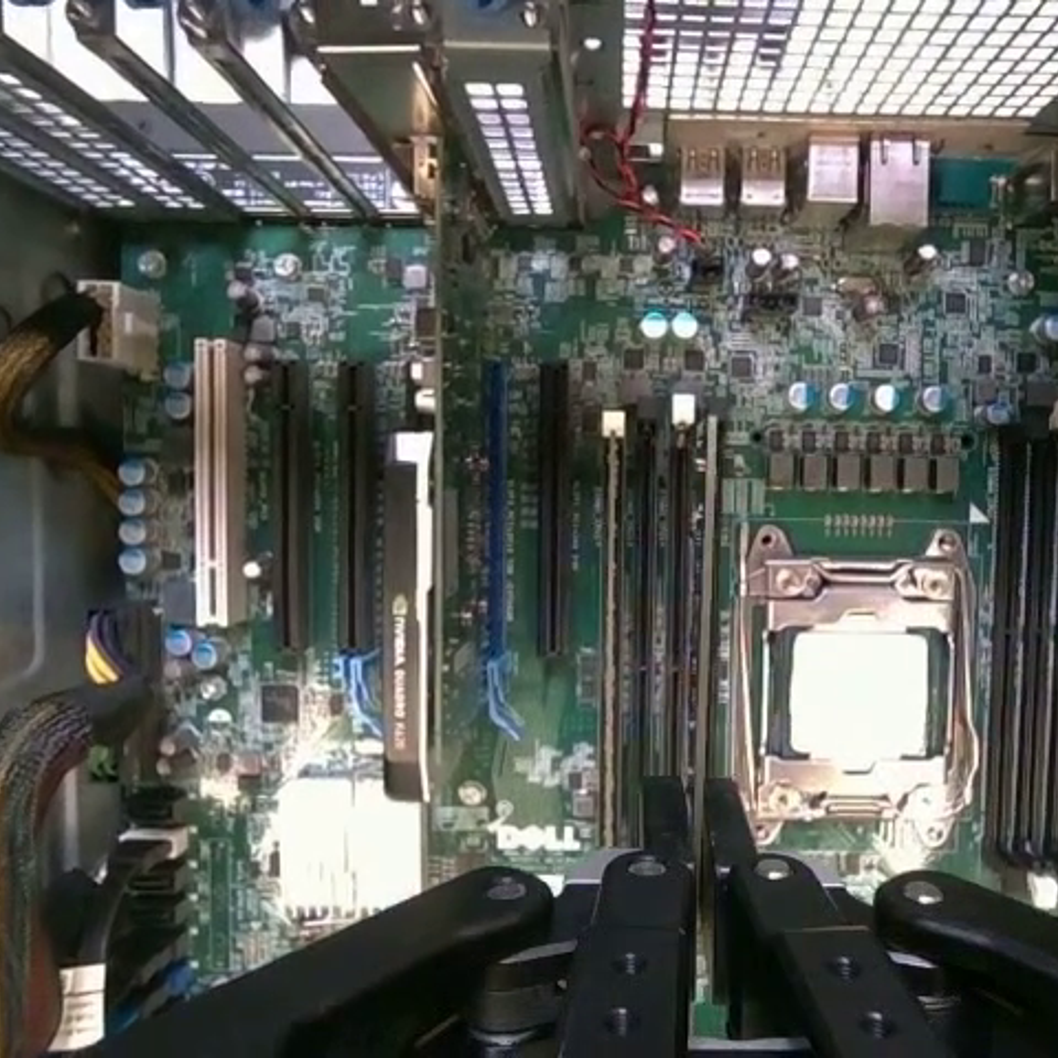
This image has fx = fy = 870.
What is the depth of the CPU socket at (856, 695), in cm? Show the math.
True size ≈ 8.3 cm
Edge pixels: (853, 819), (860, 559)
Size in pixels = √((860 - 853)² + (819 - 559)²) = 260 px
Depth = focal length × true size / size in pixels = 870 × 8.3 / 260 = 27.8 cm
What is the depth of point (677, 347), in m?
0.27
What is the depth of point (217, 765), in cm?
27.4
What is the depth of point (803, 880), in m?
0.11
